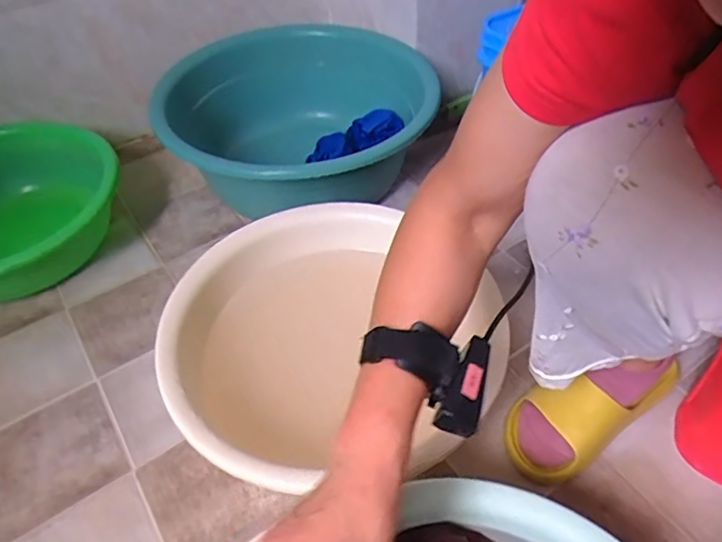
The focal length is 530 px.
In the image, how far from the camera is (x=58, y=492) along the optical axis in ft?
1.99

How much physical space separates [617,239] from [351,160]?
0.52 metres

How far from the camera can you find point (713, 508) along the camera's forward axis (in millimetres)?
576

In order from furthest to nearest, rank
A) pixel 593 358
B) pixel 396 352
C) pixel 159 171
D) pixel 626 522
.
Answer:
pixel 159 171 → pixel 626 522 → pixel 593 358 → pixel 396 352

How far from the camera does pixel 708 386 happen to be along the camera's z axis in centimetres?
59.6

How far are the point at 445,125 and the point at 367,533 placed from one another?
86.4cm

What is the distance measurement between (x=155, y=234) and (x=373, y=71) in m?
0.59

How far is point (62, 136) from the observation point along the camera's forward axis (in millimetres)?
848

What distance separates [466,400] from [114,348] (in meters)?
0.56

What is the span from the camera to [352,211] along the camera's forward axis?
2.422 ft

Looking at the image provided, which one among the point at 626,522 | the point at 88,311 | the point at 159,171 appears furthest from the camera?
the point at 159,171

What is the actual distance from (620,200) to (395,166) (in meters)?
0.67

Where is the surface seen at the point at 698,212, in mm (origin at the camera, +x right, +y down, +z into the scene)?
(161, -28, 253)

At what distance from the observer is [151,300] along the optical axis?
812 millimetres

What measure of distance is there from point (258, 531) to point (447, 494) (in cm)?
22.8

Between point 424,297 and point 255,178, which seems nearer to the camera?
point 424,297

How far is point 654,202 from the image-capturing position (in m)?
0.26

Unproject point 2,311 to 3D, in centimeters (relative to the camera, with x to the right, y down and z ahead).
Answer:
(-53.8, 6.0, 79.7)

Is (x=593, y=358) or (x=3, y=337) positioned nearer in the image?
(x=593, y=358)

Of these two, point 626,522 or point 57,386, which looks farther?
point 57,386

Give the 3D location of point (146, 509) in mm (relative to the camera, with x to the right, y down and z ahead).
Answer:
(-239, 265, 591)

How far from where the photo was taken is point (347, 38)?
1077mm

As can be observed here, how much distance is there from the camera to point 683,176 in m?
0.25
